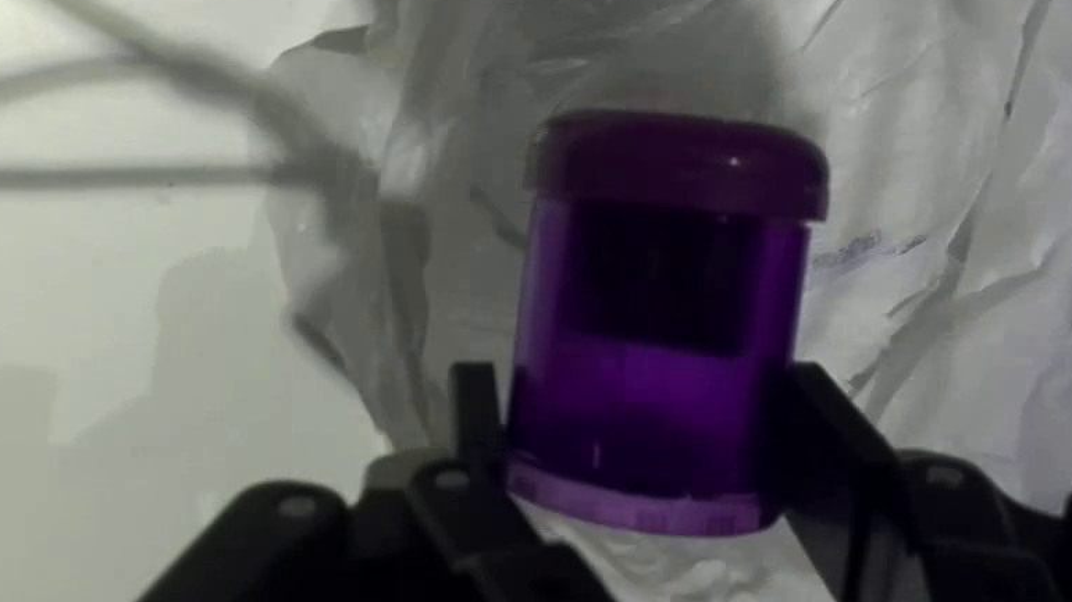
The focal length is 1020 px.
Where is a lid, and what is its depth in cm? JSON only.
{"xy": [611, 156], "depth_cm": 14.4}
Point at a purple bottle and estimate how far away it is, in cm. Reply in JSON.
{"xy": [679, 200], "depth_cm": 14.2}
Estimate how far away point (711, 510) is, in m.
0.147
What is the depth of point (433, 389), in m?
0.306
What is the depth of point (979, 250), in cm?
35.8
